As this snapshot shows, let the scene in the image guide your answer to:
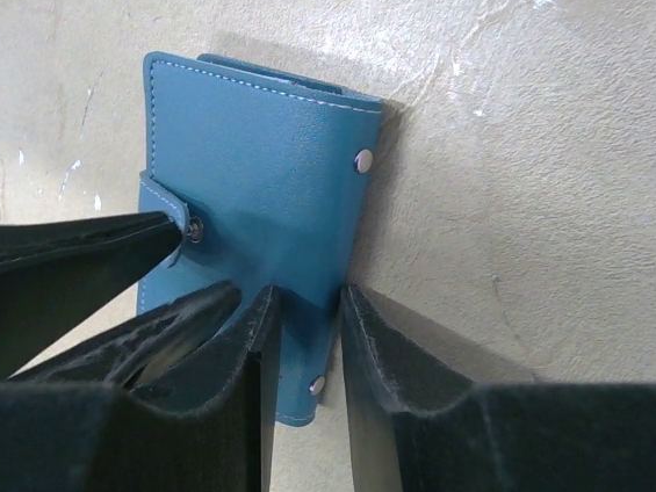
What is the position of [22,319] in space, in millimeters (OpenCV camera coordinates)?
(-70, 17, 113)

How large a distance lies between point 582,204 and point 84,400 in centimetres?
10.9

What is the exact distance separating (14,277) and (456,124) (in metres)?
0.106

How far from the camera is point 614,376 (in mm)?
115

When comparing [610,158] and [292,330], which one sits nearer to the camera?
[610,158]

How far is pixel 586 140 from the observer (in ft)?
0.357

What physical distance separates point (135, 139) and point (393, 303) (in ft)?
0.408

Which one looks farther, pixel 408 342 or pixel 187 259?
pixel 187 259

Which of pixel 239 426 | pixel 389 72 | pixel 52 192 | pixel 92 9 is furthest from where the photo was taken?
pixel 52 192

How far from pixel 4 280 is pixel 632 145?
13.2cm

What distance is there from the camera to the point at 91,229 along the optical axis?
11.9 cm

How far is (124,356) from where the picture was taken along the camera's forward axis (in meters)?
0.099

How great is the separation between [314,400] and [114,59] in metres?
0.151

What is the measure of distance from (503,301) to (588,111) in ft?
0.157

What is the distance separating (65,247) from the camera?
11.2 cm

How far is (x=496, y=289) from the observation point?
5.01 inches

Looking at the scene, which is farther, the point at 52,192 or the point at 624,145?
the point at 52,192

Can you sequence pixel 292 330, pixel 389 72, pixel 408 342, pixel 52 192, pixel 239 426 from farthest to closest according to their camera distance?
pixel 52 192 → pixel 292 330 → pixel 389 72 → pixel 408 342 → pixel 239 426

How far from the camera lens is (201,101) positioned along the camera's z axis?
0.146 m

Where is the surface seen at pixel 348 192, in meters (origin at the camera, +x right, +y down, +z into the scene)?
(0.005, -0.014, 0.133)

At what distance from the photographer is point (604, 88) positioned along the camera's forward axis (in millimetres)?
105

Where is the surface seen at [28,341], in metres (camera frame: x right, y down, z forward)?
(-0.073, 0.023, 0.120)

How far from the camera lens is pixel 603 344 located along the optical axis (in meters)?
0.115
